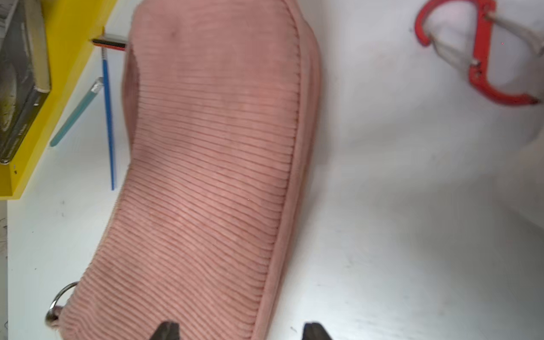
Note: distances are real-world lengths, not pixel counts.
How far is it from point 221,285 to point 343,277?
6.0cm

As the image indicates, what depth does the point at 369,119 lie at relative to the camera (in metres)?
0.137

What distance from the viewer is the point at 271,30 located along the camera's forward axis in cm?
13.1

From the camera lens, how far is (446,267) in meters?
0.121

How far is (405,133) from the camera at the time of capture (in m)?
0.130

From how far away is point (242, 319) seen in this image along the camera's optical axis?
0.455 feet

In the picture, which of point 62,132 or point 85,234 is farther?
point 62,132

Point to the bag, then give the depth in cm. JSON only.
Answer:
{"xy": [211, 162], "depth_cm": 15.4}

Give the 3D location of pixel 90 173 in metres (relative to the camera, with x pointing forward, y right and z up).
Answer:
(0.293, -0.200, -0.003)

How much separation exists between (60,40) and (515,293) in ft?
1.479

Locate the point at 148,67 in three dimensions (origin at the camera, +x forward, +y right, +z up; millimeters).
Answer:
(180, -81, 63)

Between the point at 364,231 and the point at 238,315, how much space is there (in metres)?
0.071

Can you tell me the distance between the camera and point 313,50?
0.441 feet

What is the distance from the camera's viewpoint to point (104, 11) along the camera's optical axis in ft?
0.892

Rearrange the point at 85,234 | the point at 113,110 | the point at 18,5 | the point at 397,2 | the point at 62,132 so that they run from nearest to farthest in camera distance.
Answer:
the point at 397,2, the point at 113,110, the point at 85,234, the point at 62,132, the point at 18,5

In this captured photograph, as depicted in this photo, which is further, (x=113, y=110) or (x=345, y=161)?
(x=113, y=110)

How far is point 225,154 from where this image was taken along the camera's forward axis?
14.9cm

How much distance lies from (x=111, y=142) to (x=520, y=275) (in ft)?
0.963
